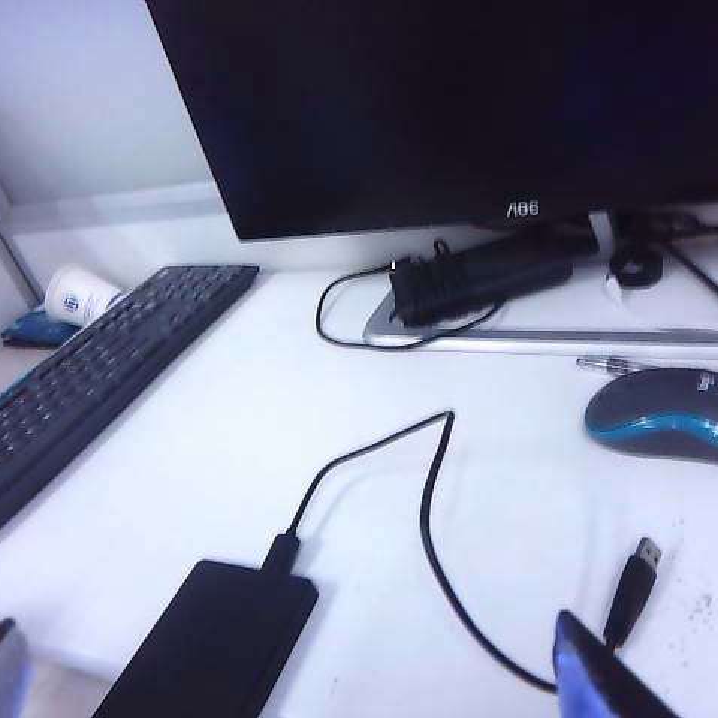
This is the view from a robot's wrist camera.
How far is the mouse from where the fingertips are? Report lengths in centimetres. ~33.0 centimeters.
